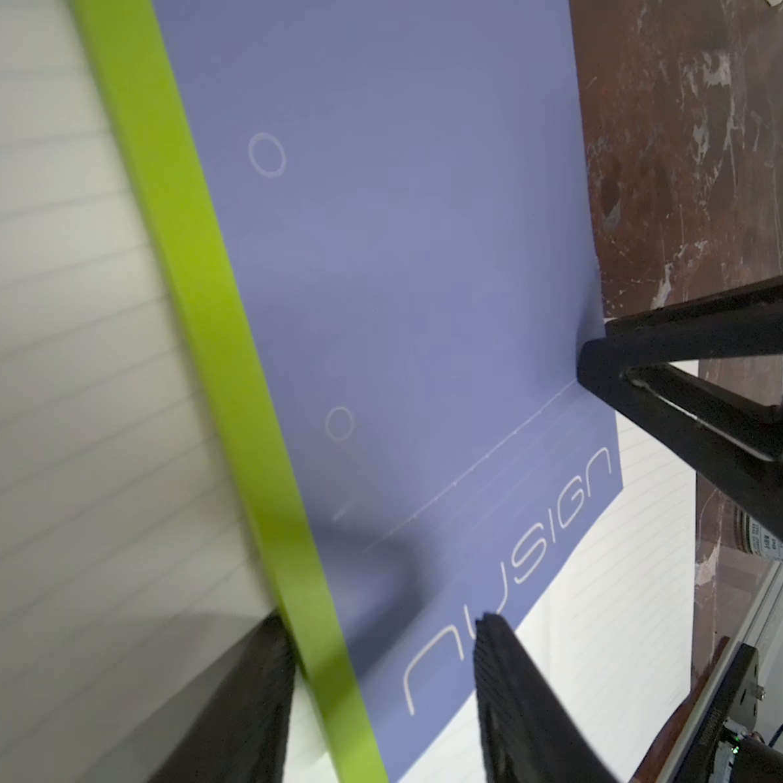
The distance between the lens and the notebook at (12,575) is 65 millimetres.
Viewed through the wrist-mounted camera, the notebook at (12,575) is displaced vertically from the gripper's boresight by 36 millimetres up.
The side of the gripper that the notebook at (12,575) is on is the left.
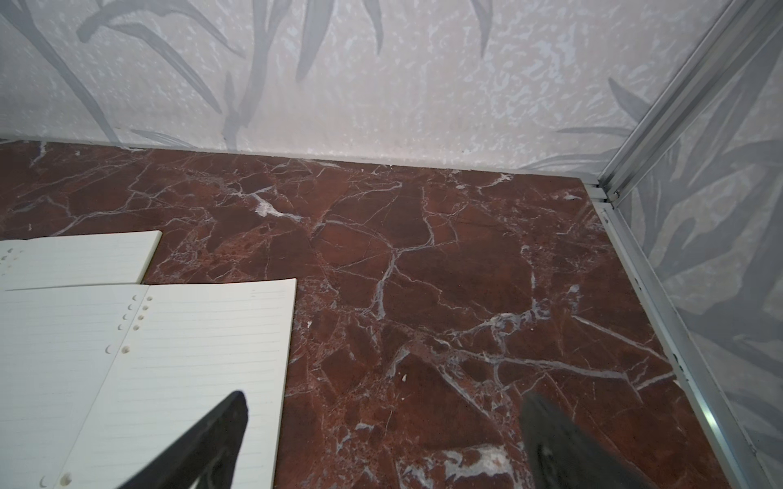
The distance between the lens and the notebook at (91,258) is 306 millimetres.
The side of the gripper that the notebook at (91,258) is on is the left.
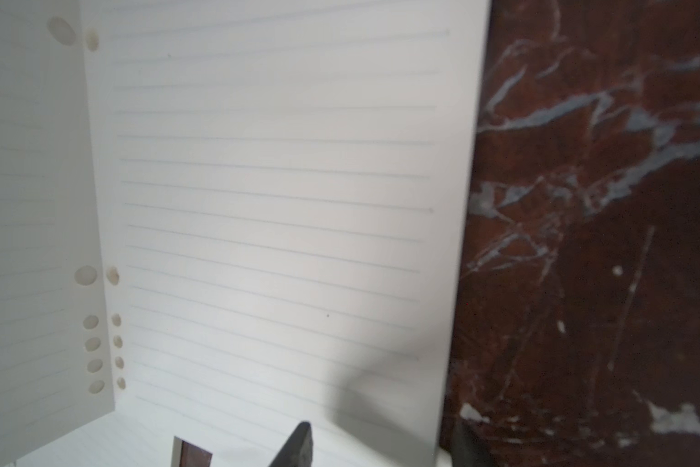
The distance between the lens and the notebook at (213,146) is 101 millimetres.
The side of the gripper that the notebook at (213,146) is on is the left.
